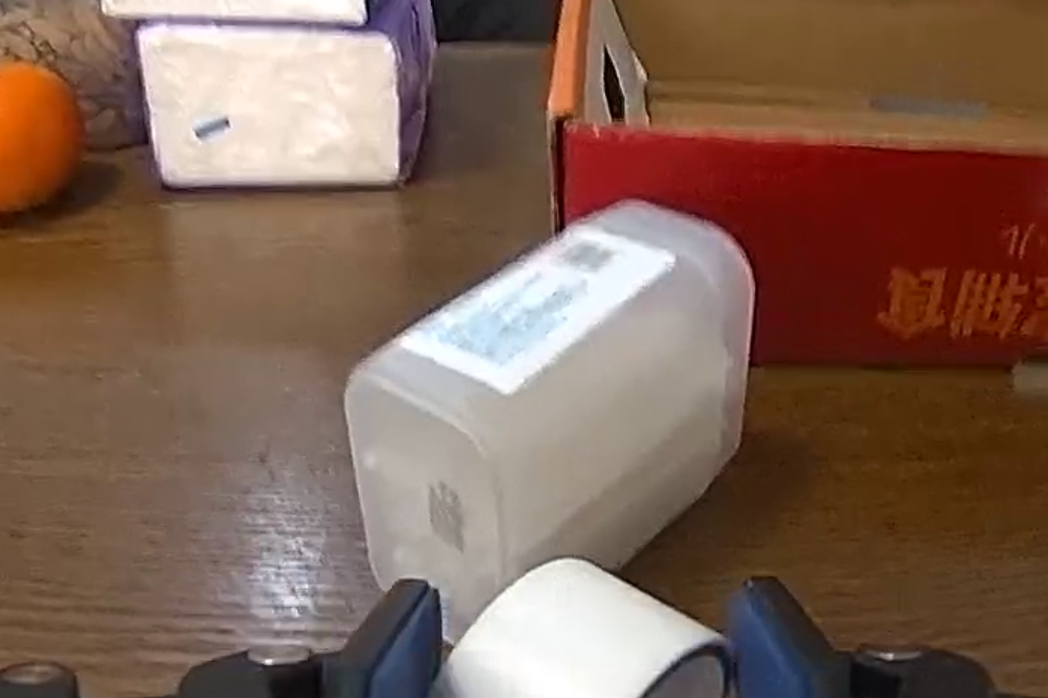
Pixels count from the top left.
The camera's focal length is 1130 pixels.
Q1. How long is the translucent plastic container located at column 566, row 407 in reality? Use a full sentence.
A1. Along its longest axis, the translucent plastic container located at column 566, row 407 measures 95mm.

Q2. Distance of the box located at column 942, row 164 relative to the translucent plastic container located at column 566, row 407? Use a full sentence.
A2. The 3D distance between the translucent plastic container located at column 566, row 407 and the box located at column 942, row 164 comes to 135mm.

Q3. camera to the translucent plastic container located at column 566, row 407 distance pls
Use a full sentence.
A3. The camera depth at the translucent plastic container located at column 566, row 407 is 203mm.

